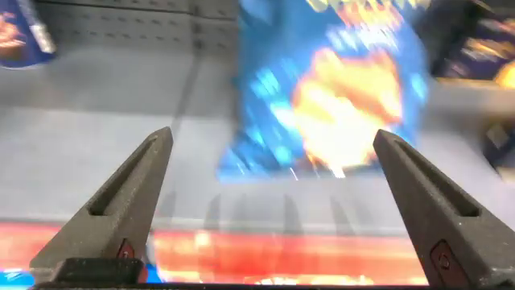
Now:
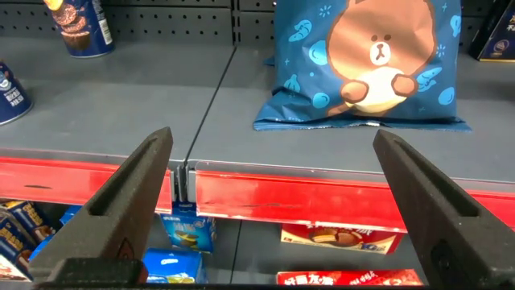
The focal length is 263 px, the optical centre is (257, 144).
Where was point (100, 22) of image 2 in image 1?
[32, 27]
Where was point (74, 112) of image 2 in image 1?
[9, 154]
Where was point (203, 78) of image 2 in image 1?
[162, 102]
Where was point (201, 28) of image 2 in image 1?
[158, 33]
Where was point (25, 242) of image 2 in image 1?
out of view
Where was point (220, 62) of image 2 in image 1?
[181, 78]
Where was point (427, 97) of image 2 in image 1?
hidden
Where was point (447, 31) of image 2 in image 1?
[411, 92]
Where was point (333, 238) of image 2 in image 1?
hidden
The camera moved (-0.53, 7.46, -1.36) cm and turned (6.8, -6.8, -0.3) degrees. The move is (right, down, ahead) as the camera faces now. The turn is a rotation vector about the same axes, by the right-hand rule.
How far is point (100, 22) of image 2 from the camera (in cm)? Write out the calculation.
In image 1: (32, 27)
Lens distortion: small
With the camera's turn undone = (32, 27) rotated by (-6.8, 6.8, 0.3) degrees = (89, 70)
Parallax in y = 70 - 22 = 48 px
Pixels from centre = 70 - 144 = -74 px
Depth = (focal length * move down - pixels from centre * move ahead) / parallax = (263 * 7.46 - (-74) * (-1.36)) / 48 = (1961.98 - 100.64) / 48 = 1861.34 / 48 = 38.8 cm
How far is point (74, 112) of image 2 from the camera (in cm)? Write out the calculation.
In image 1: (9, 154)
Lens distortion: small
With the camera's turn undone = (9, 154) rotated by (-6.8, 6.8, 0.3) degrees = (60, 182)
Parallax in y = 182 - 112 = 70 px
Pixels from centre = 182 - 144 = 38 px
Depth = (focal length * move down - pixels from centre * move ahead) / parallax = (263 * 7.46 - 38 * (-1.36)) / 70 = (1961.98 - (-51.68)) / 70 = 2013.66 / 70 = 28.8 cm
